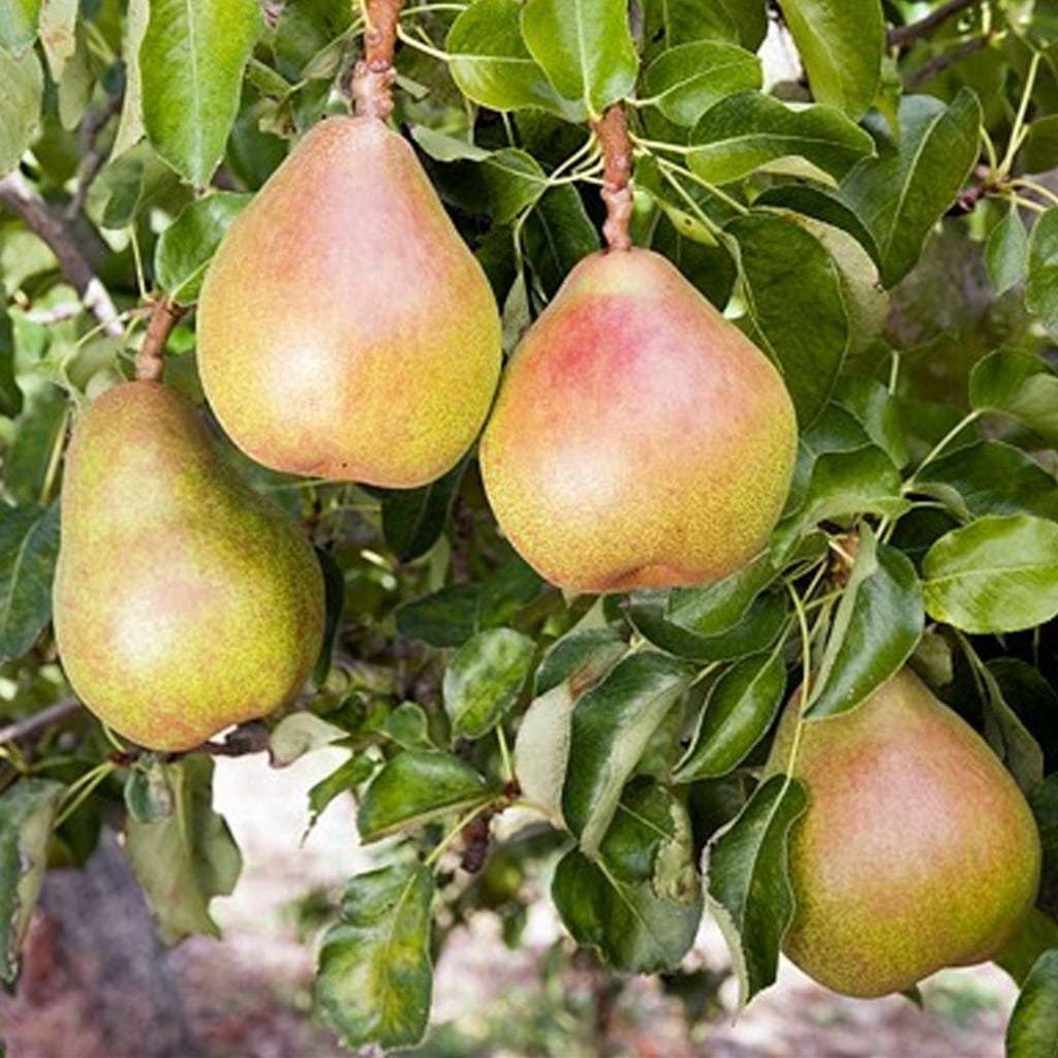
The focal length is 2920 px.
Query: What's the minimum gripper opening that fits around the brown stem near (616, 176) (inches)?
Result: 0.3 in.
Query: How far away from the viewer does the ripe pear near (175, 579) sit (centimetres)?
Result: 78.3 cm.
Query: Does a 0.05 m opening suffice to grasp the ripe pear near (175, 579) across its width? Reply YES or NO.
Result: NO.
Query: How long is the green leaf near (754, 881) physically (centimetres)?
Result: 6.0 cm.
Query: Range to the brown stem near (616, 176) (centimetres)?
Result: 70.2 cm.
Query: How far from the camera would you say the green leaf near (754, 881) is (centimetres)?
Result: 76.7 cm.
